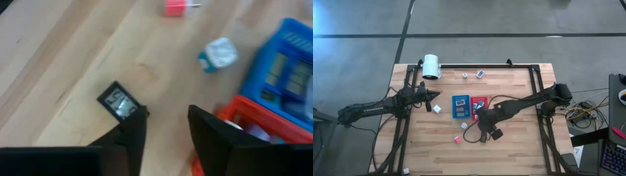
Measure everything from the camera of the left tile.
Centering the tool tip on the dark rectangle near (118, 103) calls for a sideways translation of 5.8 cm to the left.
